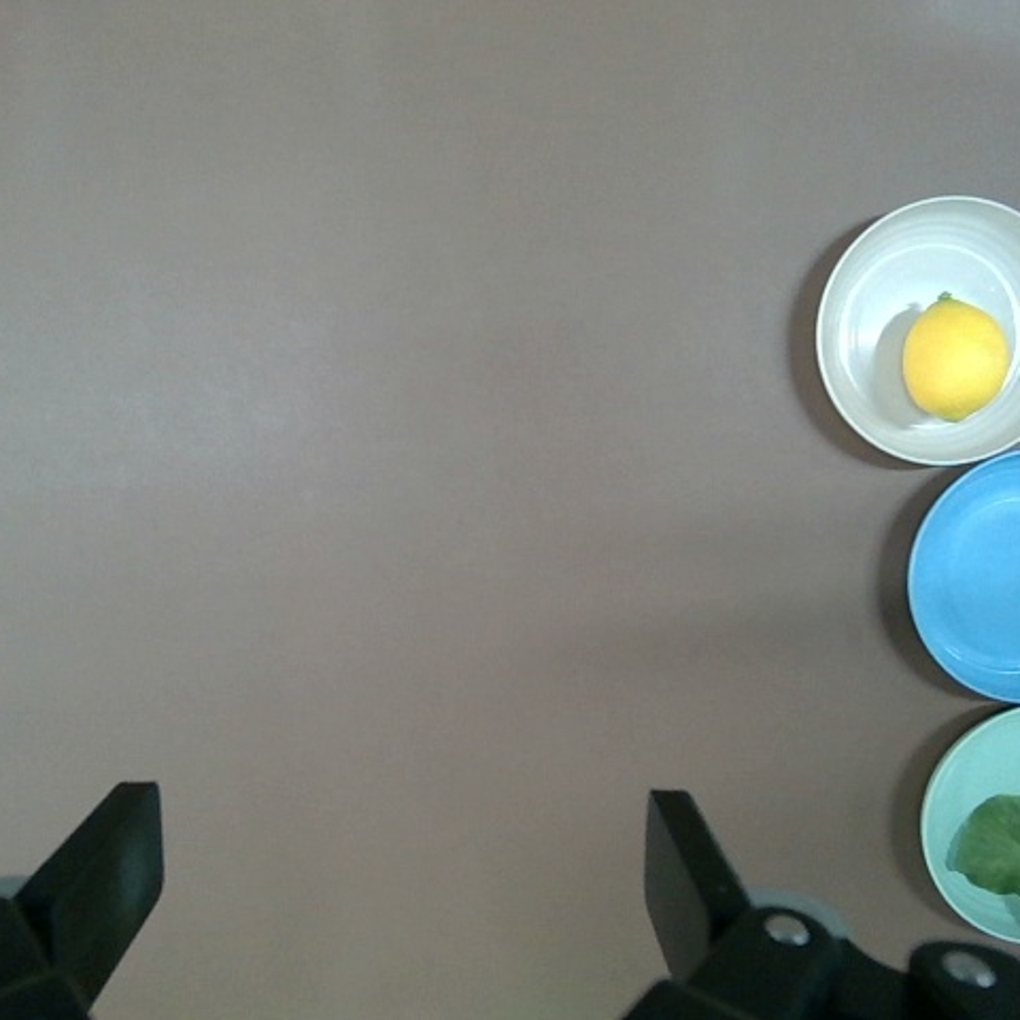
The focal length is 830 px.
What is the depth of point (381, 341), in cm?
63.3
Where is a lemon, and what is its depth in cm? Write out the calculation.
Location: (957, 360)
Edge pixels: (929, 410), (980, 308)
Apparent span = sqrt((980 - 929)**2 + (410 - 308)**2) = 114 px
True span ~ 7.8 cm
Depth = focal length * true span / apparent span = 830 * 7.8 / 114 = 56.8 cm
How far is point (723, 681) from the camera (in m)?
0.658
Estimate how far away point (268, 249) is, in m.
0.627
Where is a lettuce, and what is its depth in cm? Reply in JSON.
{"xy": [1010, 848], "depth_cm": 65.4}
